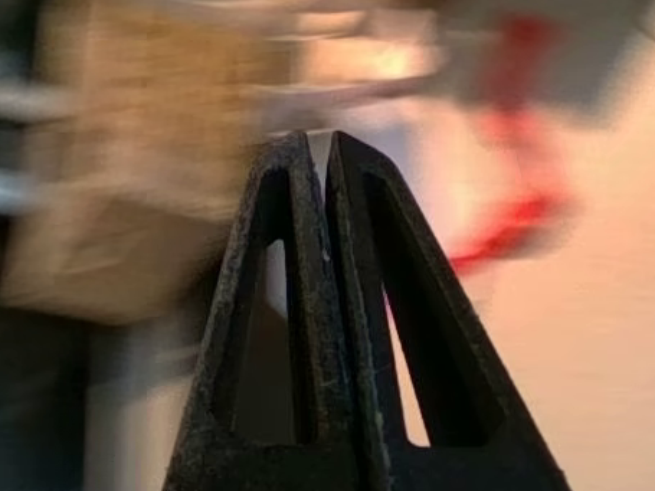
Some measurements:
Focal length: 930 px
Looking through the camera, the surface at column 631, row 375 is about 49.5 cm away.
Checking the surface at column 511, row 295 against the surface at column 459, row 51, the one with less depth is the surface at column 511, row 295.
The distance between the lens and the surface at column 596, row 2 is 57.0 cm.
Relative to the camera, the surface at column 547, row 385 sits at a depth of 54.3 cm.
